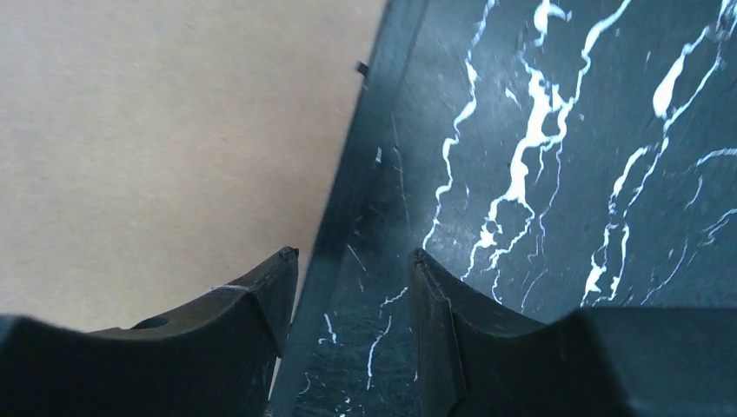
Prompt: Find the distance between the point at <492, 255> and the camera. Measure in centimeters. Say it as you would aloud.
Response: twenty centimetres

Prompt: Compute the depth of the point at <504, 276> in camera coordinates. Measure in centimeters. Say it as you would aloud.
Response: twenty-one centimetres

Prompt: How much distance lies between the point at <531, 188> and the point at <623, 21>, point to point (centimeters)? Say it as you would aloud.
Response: eight centimetres

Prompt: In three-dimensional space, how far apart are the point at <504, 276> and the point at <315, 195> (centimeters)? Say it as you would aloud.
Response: eleven centimetres

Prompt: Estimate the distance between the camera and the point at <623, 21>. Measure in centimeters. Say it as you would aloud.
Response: seventeen centimetres

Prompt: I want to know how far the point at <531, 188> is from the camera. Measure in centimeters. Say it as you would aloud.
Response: nineteen centimetres

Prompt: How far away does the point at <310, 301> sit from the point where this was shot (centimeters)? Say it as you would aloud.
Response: twenty-one centimetres

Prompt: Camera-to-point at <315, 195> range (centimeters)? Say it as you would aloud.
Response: nineteen centimetres

